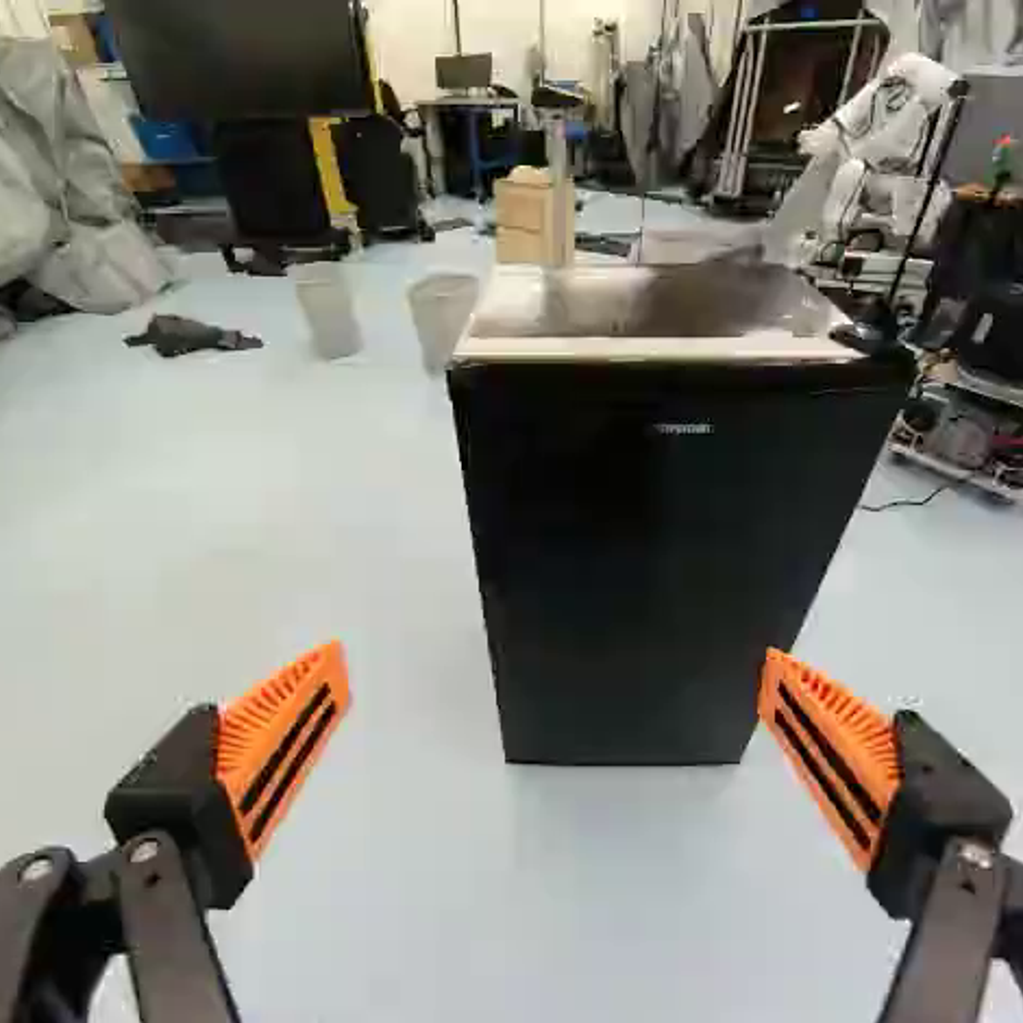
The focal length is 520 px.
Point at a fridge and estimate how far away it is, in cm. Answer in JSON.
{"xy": [649, 567], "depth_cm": 66.5}
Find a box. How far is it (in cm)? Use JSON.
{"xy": [532, 220], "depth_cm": 338.5}
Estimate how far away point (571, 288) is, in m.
0.726
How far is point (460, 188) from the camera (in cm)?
668.1
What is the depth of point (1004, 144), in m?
2.250
